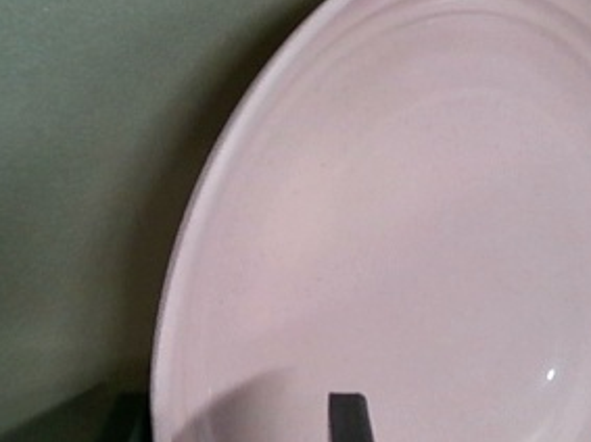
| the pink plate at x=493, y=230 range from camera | 20.5 centimeters |
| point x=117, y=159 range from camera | 16.3 centimeters |
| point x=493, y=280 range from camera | 20.8 centimeters |
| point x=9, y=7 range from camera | 14.7 centimeters |
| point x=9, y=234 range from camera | 15.4 centimeters |
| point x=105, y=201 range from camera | 16.3 centimeters |
